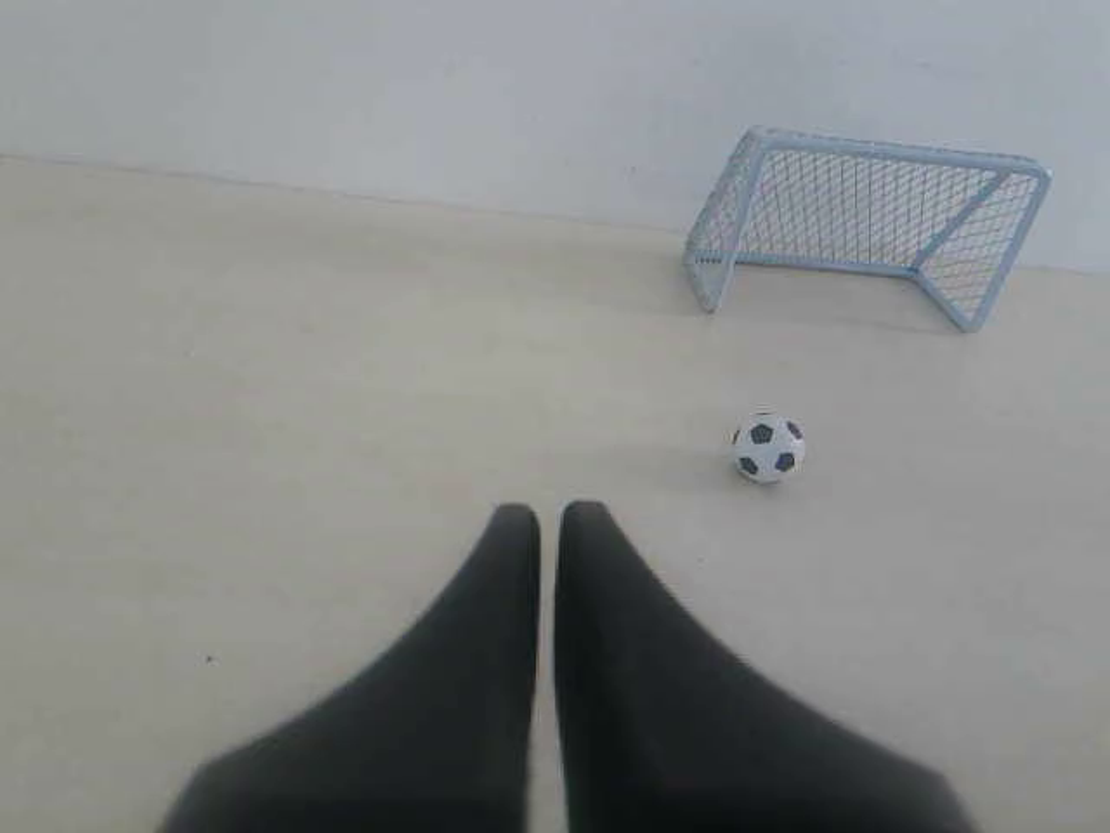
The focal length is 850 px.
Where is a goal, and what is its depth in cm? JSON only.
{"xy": [869, 219], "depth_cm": 66.0}
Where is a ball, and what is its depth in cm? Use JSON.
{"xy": [767, 446], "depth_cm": 41.7}
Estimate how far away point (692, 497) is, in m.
0.418
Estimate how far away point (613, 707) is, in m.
0.068
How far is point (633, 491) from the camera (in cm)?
41.6
